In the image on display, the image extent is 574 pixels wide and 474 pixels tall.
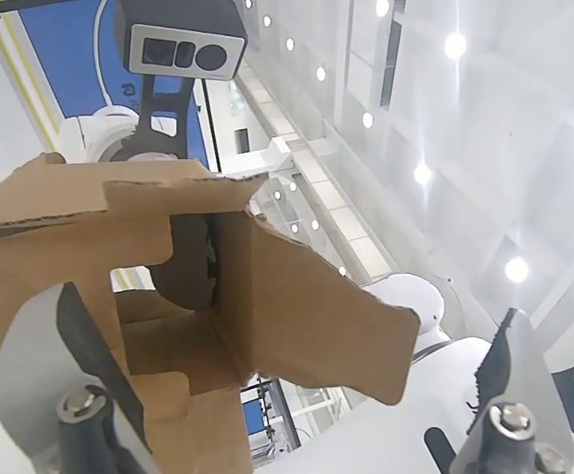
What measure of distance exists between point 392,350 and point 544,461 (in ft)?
0.175

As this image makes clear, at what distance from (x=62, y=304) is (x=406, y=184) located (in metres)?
5.831

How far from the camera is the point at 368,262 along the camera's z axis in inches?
223.07

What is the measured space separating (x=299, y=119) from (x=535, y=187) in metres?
4.400

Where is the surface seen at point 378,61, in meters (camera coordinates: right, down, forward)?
(1.232, -2.349, 5.397)

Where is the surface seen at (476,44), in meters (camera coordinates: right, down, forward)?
(2.003, -2.042, 4.189)

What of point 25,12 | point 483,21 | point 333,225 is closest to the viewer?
point 25,12

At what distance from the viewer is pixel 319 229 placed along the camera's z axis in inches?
266.06

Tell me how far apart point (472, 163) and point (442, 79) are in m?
1.052

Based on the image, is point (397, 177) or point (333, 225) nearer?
point (397, 177)

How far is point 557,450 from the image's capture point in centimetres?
7.1

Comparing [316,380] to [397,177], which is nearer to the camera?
[316,380]

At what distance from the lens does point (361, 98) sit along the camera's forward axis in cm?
592.5

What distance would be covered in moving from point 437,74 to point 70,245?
5.310 m

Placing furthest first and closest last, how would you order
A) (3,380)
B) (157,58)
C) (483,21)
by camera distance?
(483,21), (157,58), (3,380)

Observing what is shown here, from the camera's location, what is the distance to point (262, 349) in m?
0.146

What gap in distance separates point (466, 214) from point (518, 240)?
74.1 centimetres

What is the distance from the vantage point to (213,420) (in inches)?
5.95

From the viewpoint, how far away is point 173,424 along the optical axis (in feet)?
0.473

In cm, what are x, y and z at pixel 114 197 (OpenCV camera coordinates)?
(-4.5, -1.0, 10.3)

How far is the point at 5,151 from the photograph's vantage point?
7.113 feet

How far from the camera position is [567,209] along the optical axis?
3.706 meters

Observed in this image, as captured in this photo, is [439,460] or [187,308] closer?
[187,308]
